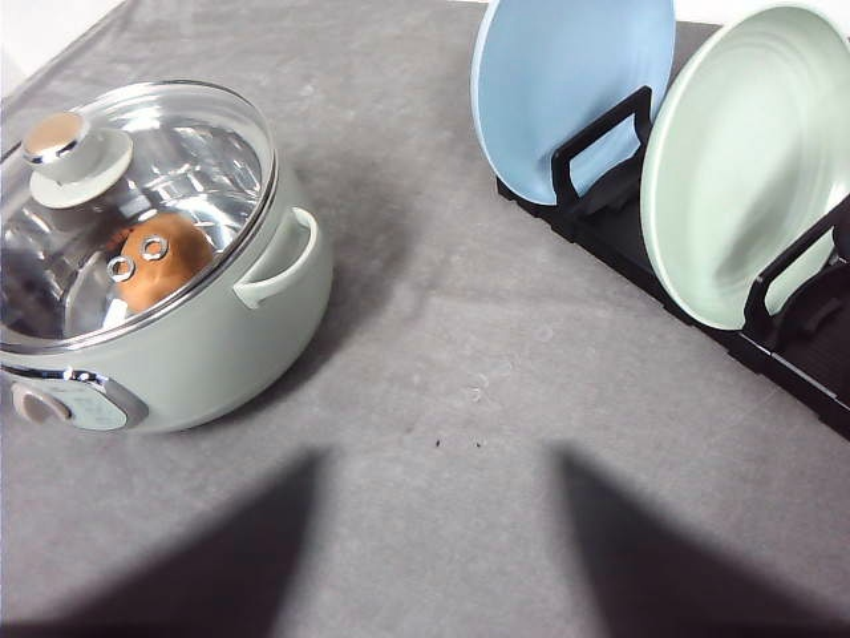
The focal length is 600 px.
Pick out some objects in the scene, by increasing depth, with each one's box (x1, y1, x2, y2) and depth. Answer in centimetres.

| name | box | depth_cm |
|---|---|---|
| orange brown round object | [24, 112, 84, 157] | 37.5 |
| light green plate | [641, 5, 850, 330] | 40.4 |
| black dish rack | [497, 86, 850, 440] | 41.2 |
| white electric cooking pot | [0, 81, 332, 432] | 43.2 |
| orange brown round object | [117, 213, 214, 312] | 45.4 |
| light blue plate | [471, 0, 676, 205] | 46.4 |
| glass pot lid | [0, 81, 276, 354] | 51.3 |

